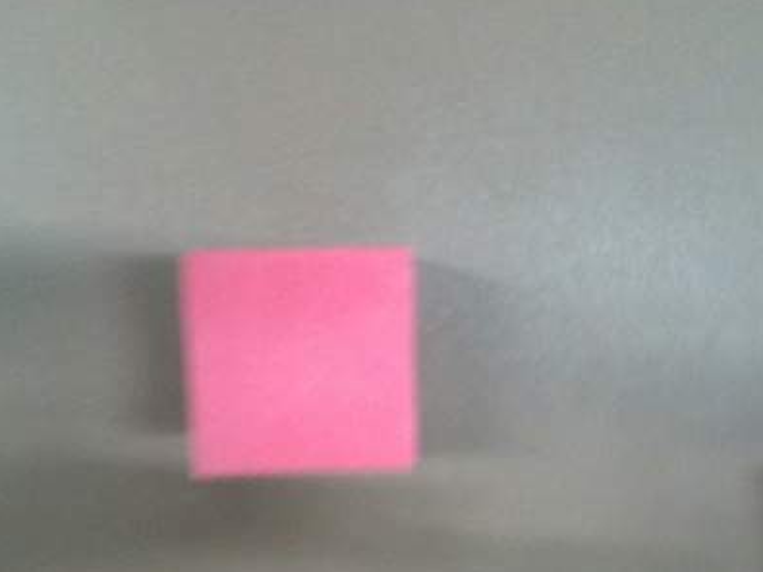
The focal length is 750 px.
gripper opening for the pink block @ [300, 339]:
6.0 cm
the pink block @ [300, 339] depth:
19.8 cm
